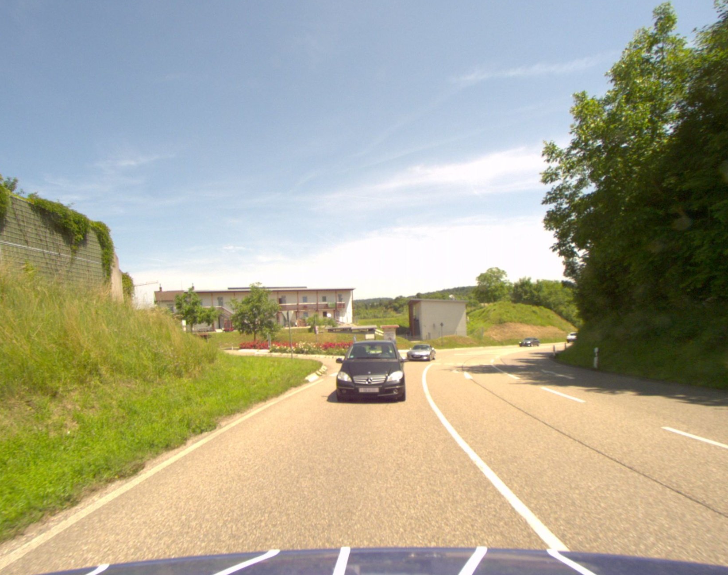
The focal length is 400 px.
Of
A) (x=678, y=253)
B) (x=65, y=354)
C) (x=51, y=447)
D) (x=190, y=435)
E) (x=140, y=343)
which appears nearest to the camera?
(x=51, y=447)

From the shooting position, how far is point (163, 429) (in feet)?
21.7

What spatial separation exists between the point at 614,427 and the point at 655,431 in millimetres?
675

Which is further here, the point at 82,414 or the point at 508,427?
the point at 508,427

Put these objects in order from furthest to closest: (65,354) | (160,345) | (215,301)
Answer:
1. (215,301)
2. (160,345)
3. (65,354)

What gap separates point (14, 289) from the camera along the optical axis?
9238 millimetres

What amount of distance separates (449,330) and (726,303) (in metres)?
48.7

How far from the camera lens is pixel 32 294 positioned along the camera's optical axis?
9.79 m

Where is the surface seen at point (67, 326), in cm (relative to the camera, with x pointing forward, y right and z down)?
(881, -678, 89)

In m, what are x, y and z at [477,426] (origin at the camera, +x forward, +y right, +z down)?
(8.37, 2.39, 2.98)

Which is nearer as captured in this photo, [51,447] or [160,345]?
[51,447]

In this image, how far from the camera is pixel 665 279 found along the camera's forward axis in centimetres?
1867

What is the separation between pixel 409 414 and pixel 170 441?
571 centimetres

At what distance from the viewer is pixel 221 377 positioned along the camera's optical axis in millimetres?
13269

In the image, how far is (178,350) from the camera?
11.1 meters

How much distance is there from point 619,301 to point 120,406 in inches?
1091

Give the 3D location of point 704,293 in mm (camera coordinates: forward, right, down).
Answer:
(15297, 12247, 317)

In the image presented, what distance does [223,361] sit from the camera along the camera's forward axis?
16.4m

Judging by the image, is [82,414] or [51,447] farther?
[82,414]

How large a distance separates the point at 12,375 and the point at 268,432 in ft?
13.7

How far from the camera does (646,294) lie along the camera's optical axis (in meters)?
19.0

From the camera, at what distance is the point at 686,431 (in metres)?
8.03

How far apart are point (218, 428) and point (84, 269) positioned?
449 inches
